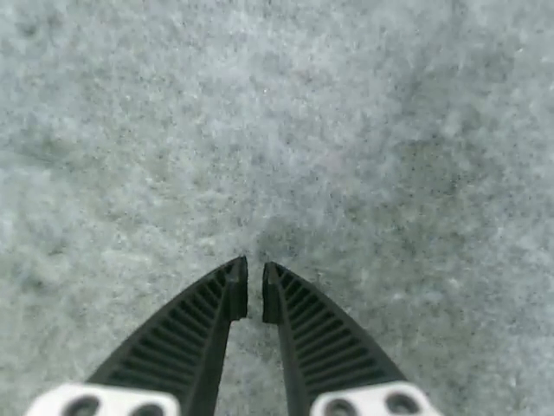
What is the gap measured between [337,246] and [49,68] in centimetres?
12.6

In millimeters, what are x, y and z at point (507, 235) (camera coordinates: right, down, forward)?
(81, 10, 143)

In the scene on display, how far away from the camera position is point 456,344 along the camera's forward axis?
0.138m

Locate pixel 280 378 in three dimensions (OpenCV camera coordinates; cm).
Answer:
(-0.1, 5.9, 13.6)

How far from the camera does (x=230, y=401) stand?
0.135m

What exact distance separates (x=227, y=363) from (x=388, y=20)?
142 millimetres

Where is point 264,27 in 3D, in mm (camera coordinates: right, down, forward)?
(-8, -70, 151)

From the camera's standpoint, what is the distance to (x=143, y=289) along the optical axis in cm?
13.8

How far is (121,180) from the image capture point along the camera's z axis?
0.143m

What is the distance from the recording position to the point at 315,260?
14.1 centimetres

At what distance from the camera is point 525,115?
0.149 m

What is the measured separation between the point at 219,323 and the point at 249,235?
0.043 meters

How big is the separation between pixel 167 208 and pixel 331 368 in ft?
0.279

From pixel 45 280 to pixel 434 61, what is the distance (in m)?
0.164

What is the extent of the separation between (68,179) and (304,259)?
9.0cm

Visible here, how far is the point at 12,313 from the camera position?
136 millimetres

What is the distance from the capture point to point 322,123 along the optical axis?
0.147 meters

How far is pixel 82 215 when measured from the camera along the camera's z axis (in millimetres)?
141
